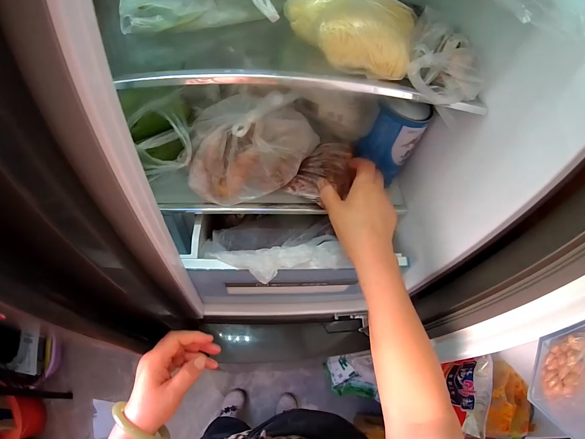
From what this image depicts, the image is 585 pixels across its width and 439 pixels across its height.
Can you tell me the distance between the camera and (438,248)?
1.338ft

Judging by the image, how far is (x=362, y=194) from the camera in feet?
1.235

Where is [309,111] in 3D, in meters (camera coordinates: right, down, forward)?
(0.030, -0.181, 0.501)

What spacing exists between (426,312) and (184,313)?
37.8 centimetres

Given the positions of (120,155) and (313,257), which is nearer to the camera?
(120,155)

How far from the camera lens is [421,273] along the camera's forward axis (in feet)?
1.446

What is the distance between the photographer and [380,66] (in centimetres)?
24.5

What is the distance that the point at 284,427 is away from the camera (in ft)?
1.426

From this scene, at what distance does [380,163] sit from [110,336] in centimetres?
40.4

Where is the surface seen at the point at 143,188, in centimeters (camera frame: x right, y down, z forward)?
(-10.5, -2.2, 20.0)

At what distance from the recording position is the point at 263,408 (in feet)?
4.007

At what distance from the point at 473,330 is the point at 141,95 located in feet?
1.863

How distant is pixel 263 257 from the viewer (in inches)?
15.54

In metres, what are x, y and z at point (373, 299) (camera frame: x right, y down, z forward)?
(0.094, 0.092, 0.341)

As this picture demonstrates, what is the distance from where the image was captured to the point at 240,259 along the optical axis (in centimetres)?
39.5

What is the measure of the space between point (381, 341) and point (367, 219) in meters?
0.147

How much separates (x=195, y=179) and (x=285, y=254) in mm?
156

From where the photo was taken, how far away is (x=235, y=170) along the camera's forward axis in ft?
1.347

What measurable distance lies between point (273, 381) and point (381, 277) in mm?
1130
